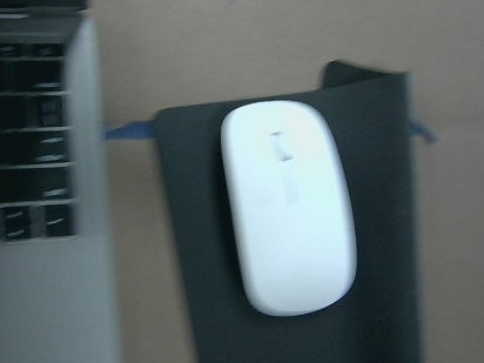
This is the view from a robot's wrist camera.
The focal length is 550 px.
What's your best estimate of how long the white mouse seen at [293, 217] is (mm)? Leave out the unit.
111
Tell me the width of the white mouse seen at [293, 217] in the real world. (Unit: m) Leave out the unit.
0.062
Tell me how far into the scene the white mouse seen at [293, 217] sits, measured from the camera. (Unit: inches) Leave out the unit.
11.0
